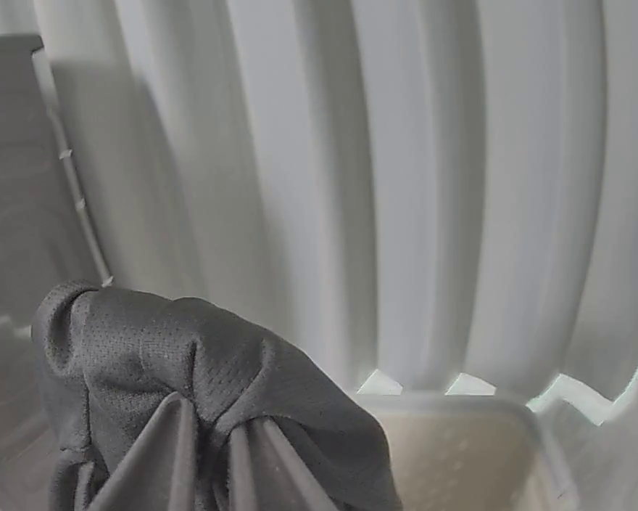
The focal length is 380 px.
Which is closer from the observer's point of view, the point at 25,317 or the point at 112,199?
the point at 25,317

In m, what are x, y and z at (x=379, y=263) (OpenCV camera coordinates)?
(0.112, 0.016, 0.718)

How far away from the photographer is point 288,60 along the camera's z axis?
1.672 feet

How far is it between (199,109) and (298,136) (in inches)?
7.04

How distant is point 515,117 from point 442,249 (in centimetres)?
22.9

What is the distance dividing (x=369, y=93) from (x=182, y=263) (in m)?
0.486

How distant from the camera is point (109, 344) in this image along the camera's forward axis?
0.287 feet

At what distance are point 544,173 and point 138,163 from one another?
71.6 centimetres

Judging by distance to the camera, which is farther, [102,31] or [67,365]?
[102,31]

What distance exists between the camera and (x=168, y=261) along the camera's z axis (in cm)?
77.9

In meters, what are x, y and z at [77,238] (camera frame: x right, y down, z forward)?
(-0.407, -0.019, 0.556)

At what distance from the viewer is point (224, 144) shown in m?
0.630

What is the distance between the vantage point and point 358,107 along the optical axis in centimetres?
58.0

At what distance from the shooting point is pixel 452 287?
659mm

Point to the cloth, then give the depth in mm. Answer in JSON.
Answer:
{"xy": [191, 357], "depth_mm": 85}

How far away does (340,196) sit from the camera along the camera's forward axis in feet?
1.995

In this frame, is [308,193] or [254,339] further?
[308,193]

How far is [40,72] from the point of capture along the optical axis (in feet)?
1.454
